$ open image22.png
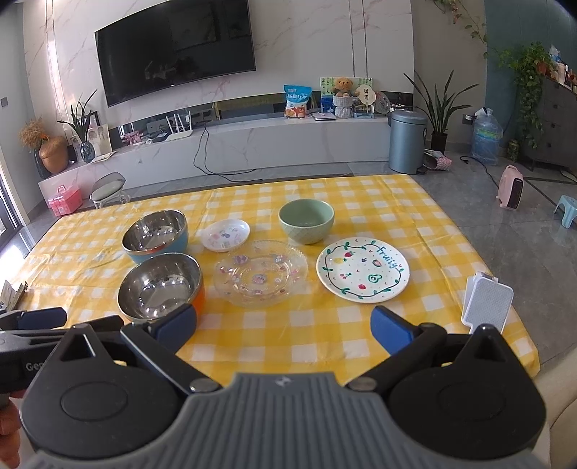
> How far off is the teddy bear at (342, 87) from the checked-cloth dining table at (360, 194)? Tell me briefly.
Straight line: 4.9 ft.
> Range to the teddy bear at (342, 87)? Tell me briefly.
About 5.5 ft.
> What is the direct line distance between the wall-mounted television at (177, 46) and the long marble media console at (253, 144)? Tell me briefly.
Around 3.2 ft, point to point.
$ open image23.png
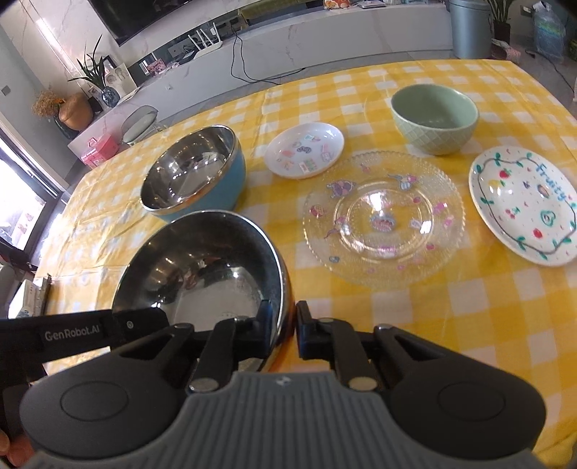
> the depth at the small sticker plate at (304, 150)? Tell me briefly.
Approximately 1.1 ft.
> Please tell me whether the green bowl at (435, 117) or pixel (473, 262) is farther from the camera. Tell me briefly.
The green bowl at (435, 117) is the farther one.
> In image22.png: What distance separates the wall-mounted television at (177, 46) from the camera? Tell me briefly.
Around 4.7 ft.
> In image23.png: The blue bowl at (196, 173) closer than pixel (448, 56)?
yes
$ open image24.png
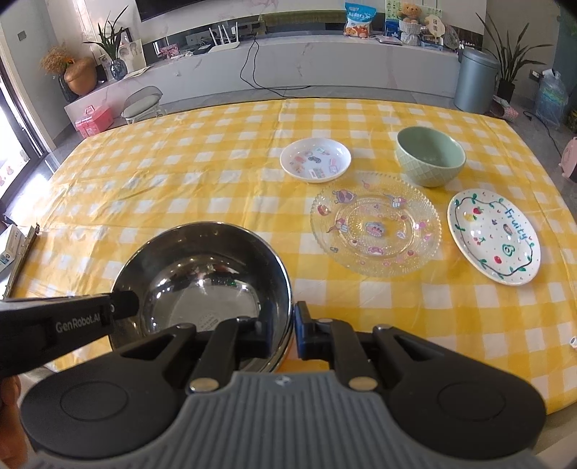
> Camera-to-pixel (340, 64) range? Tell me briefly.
The camera is 4.5 ft from pixel (340, 64).
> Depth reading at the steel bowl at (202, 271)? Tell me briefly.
0.6 ft from the camera.
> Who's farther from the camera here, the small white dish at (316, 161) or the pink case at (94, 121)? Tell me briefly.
The pink case, by depth.
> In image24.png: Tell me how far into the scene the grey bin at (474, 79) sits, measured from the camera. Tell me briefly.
Its depth is about 3.5 ft.
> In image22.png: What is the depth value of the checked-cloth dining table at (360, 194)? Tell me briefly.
Maybe 2.1 ft.
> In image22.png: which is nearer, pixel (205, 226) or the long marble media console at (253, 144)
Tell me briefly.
Pixel (205, 226) sits closer.
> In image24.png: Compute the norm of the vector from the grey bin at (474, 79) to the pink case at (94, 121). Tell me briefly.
Straight line: 8.6 ft.
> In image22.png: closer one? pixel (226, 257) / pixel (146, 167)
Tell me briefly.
pixel (226, 257)
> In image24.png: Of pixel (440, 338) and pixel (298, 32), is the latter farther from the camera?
yes
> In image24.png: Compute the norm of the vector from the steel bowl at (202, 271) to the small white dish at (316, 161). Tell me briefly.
~0.8 ft
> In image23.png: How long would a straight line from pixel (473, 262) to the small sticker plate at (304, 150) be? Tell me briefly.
I'd say 0.8 ft.
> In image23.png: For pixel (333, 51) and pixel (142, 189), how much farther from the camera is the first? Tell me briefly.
Roughly 3.3 ft.
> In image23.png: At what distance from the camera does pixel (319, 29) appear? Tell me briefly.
Its depth is about 3.9 ft.
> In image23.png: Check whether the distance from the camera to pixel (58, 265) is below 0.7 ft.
no
